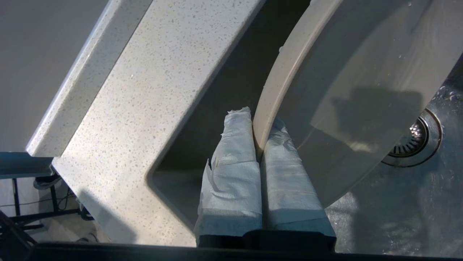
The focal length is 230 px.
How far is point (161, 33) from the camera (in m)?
0.328
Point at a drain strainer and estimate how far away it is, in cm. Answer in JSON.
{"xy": [415, 148], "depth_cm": 39.3}
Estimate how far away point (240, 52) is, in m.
0.325
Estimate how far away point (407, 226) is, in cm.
38.5
